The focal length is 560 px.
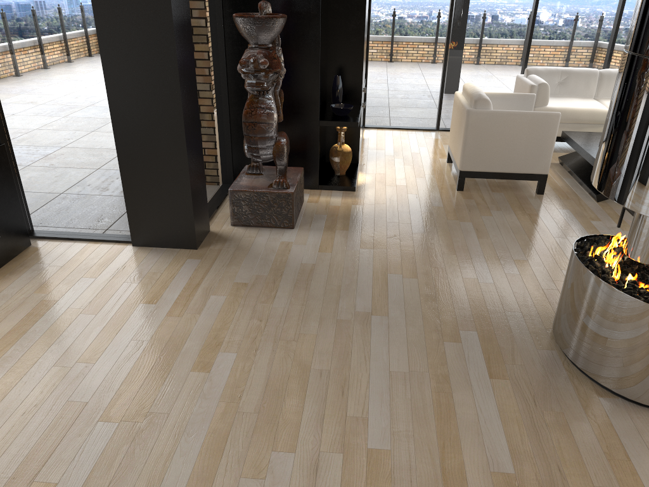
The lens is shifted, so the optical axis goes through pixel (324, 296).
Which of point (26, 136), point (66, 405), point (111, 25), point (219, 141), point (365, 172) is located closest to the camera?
point (66, 405)

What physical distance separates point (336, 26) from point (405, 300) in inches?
124

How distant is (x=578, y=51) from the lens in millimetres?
6862

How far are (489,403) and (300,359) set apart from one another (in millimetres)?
968

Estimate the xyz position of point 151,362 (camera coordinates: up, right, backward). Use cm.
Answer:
(-34, -89, -289)

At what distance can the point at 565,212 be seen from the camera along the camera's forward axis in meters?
4.88

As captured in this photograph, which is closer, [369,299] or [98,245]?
[369,299]

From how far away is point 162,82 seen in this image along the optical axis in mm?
3520

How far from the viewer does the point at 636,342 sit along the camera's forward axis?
8.30 ft

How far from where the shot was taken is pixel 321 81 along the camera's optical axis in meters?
4.91

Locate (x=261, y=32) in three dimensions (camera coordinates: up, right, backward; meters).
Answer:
(1.87, -0.44, -3.94)

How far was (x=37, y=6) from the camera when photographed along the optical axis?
3.46 meters

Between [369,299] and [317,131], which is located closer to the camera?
[369,299]

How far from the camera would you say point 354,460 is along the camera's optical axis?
2.33 meters

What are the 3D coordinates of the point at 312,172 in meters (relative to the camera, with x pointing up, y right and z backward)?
(1.16, -0.11, -5.20)

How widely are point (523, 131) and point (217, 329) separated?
11.3 ft

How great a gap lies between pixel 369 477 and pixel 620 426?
1200 millimetres

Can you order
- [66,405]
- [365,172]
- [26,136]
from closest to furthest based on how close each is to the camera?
[66,405], [26,136], [365,172]

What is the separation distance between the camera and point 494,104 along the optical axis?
5784 millimetres

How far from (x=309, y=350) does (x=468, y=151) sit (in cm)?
302

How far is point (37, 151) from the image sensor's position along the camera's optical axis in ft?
12.9

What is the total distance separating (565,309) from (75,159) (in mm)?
3339

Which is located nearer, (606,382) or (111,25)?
(606,382)
